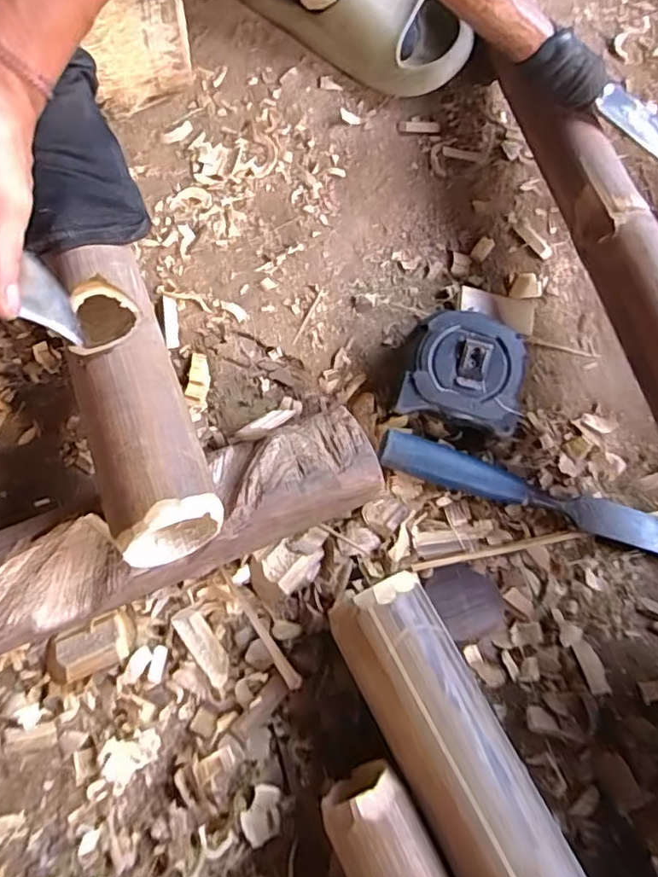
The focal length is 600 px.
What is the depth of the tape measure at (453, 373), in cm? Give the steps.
Opposite edges: (407, 356), (523, 381)
Real span ~ 8.4 cm
Span in the image = sqrt((523 - 407)**2 + (381 - 356)**2) = 119 px
Depth = focal length * real span / span in the image = 600 * 8.4 / 119 = 42.4 cm
